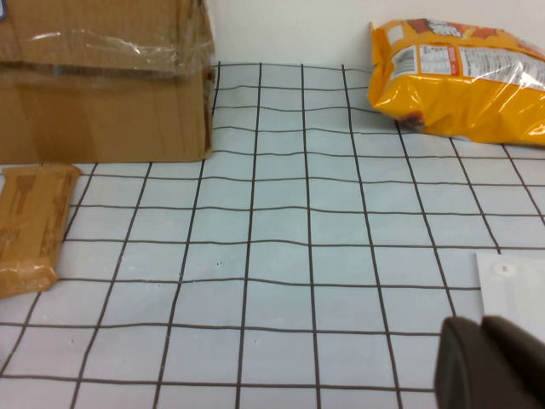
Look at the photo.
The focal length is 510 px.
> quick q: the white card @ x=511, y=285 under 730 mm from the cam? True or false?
true
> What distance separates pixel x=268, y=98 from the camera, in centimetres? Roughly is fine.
about 57 cm
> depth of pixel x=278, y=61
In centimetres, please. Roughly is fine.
about 62 cm
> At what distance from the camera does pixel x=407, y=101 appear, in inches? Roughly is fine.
about 19 in
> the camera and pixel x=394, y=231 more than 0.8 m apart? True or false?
false
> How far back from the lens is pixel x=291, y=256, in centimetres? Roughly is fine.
about 40 cm
